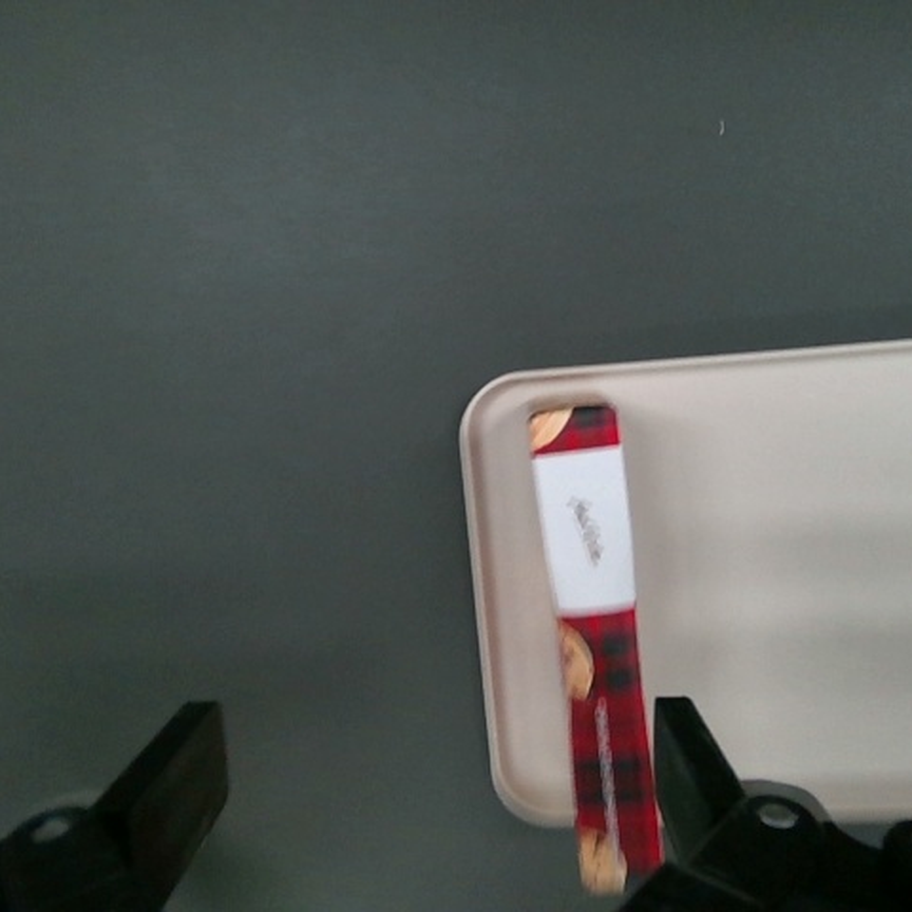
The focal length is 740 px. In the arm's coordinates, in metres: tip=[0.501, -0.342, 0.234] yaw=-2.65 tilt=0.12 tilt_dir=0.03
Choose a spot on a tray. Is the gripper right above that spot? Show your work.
Tray: at (861, 570)
Spot straight below the gripper: (508, 519)
Error right in the image ≈ 0.177 m
Error up in the image ≈ -0.025 m
Image right, in the arm's axes = (cos(yaw), sin(yaw)) = (cos(-2.65), sin(-2.65)) = (-0.882, -0.472)
Image up, in the arm's axes = (-sin(yaw), cos(yaw)) = (0.472, -0.882)
Move = error right * image right + error up * image up = 0.177 * (-0.882, -0.472) + (-0.025) * (0.472, -0.882) = (-0.168, -0.061) m
New position = tip + move = (0.501, -0.342) + (-0.168, -0.061) = (0.333, -0.403) m
Distance to move = sqrt((-0.168)^2 + (-0.061)^2) = 0.179 m
Lined up (within 0.02 m)? 0.179 >= 0.02, so no
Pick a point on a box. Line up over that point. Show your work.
Box: at (595, 570)
Spot straight below the gripper: (508, 519)
Error right in the image ≈ 0.043 m
Error up in the image ≈ -0.014 m
Image right, in the arm's axes = (cos(yaw), sin(yaw)) = (cos(-2.65), sin(-2.65)) = (-0.882, -0.472)
Image up, in the arm's axes = (-sin(yaw), cos(yaw)) = (0.472, -0.882)
Move = error right * image right + error up * image up = 0.043 * (-0.882, -0.472) + (-0.014) * (0.472, -0.882) = (-0.045, -0.008) m
New position = tip + move = (0.501, -0.342) + (-0.045, -0.008) = (0.456, -0.350) m
Distance to move = sqrt((-0.045)^2 + (-0.008)^2) = 0.046 m
Lined up already (within 0.02 m)? 0.046 >= 0.02, so no
